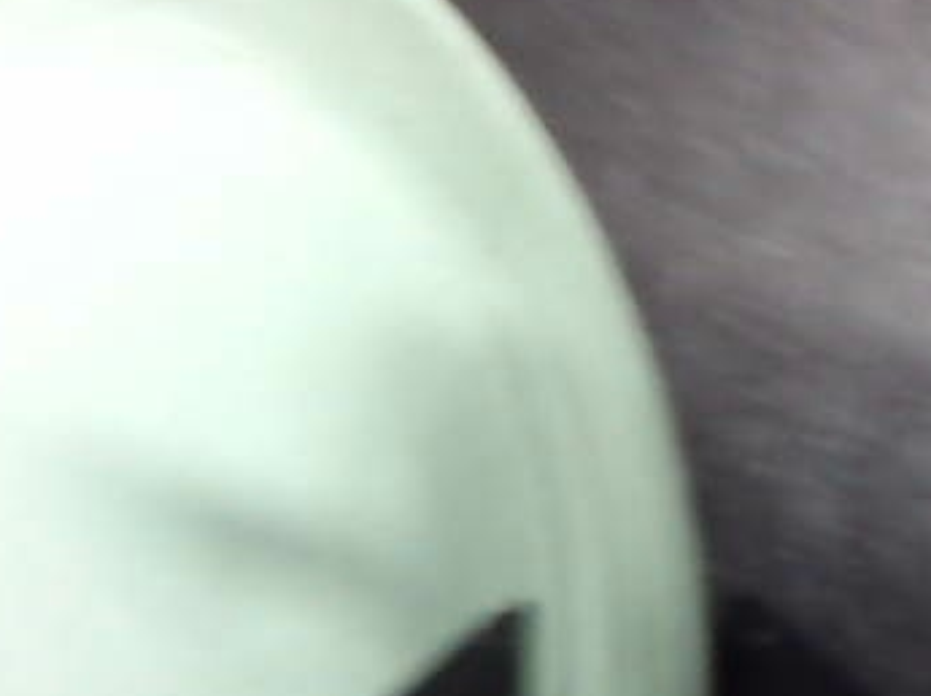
Input: The plate at pixel (x=152, y=281) sideways from the fingers: how far, in meters?
Output: left by 0.061
Input: In the picture from the camera on the wrist, what's the up/down difference between the plate at pixel (x=152, y=281) and the gripper's direction line, in meters?
Output: up by 0.030
Input: Measured only along the gripper's pointing direction, how far away from the fingertips is the plate at pixel (x=152, y=281), in meters? Number only.
Output: 0.037
